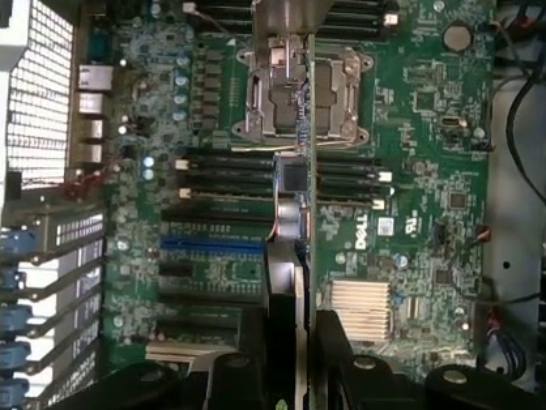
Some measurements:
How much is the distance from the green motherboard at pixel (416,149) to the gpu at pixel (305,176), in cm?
Approximately 24.4cm.
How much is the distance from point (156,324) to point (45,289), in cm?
Approximately 11.9cm.
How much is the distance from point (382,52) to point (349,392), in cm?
Approximately 32.1cm.
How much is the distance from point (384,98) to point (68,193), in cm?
Approximately 23.8cm.
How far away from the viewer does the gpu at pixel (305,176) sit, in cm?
It's 16.9cm away.
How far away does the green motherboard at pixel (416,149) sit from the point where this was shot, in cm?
About 39.0cm.
